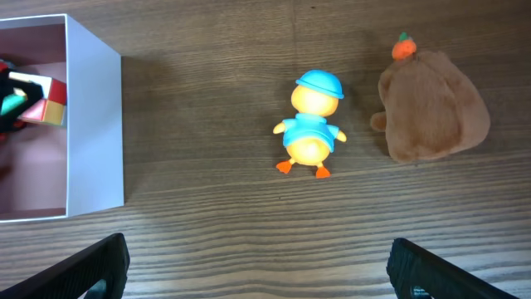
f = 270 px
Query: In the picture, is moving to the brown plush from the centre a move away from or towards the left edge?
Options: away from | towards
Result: away from
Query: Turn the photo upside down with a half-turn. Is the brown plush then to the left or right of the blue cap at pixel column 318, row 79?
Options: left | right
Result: left
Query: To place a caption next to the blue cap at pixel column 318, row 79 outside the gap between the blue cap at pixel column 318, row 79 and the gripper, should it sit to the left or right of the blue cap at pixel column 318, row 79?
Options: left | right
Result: right
